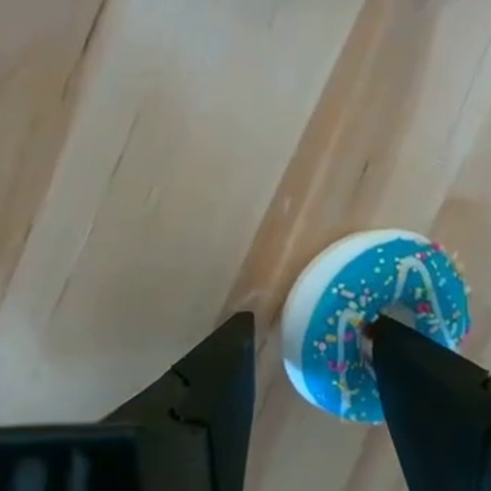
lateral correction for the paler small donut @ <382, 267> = right
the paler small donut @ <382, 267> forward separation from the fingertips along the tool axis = 0.009m
